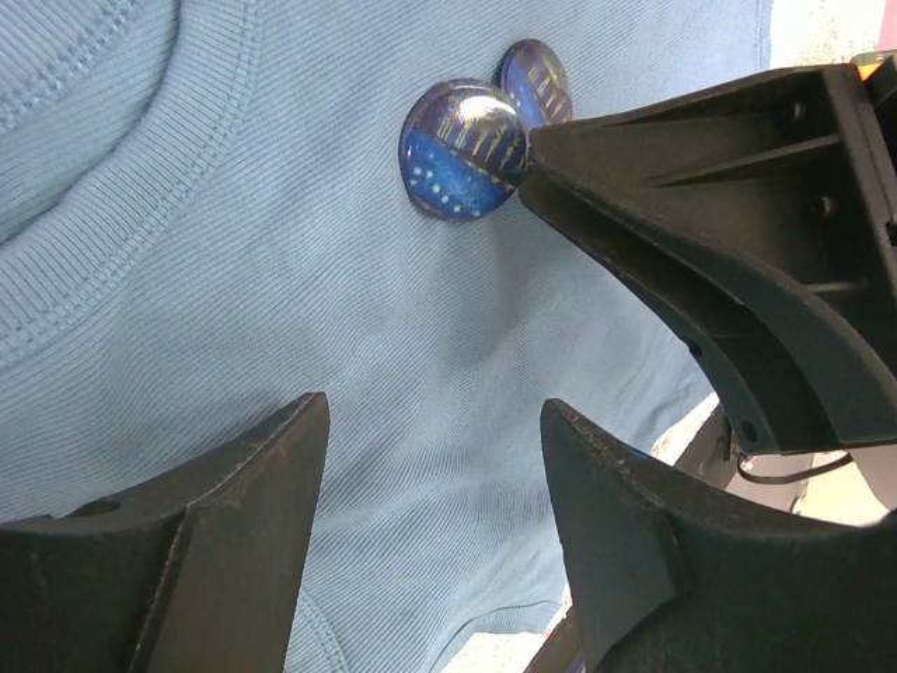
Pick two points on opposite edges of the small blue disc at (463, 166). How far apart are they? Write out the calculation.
Physical size ≈ 4.4 cm
Endpoints: (463, 80), (463, 220)
Size in the image = 220 − 80 = 140 px
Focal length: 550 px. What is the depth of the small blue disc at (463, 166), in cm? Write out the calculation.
Distance from the camera = focal length × physical size / size in the image = 550 × 4.4 / 140 = 17.3 cm
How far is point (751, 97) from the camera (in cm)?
15.4
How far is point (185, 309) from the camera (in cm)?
13.8
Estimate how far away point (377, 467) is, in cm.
19.3
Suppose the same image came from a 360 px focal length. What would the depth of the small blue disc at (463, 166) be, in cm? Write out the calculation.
Distance from the camera = focal length × physical size / size in the image = 360 × 4.4 / 140 = 11.3 cm
